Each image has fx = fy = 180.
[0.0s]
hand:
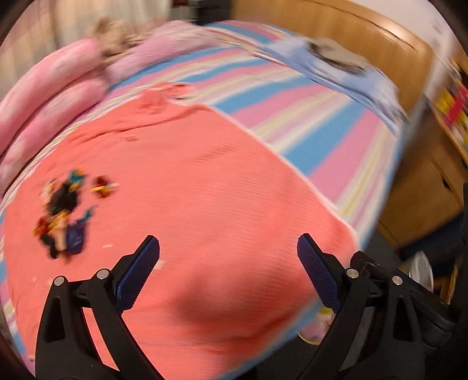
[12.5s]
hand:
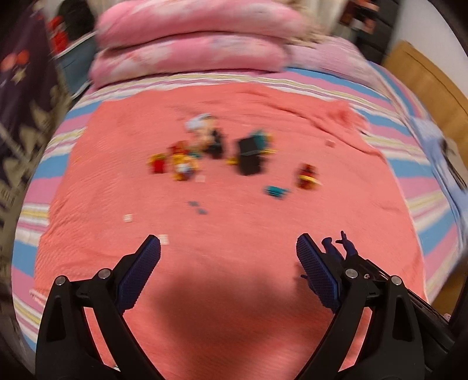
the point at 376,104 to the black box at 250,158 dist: 780 millimeters
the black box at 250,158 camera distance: 284 millimeters
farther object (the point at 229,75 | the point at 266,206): the point at 229,75
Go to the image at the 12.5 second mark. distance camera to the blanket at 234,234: 258 millimeters
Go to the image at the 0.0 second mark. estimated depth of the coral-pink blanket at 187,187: 303 millimeters
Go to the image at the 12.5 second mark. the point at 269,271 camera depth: 227 millimeters
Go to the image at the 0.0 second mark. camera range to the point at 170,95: 462 millimeters
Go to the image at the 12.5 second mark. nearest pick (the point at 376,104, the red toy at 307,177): the red toy at 307,177
